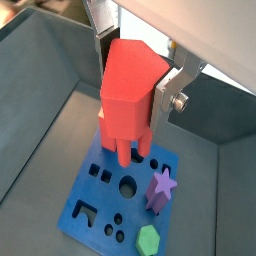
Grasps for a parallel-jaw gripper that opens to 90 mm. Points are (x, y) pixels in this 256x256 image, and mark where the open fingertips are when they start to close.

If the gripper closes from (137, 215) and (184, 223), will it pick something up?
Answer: No

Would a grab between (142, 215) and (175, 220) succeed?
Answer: No

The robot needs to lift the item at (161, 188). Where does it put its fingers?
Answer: [[148, 174], [173, 204]]

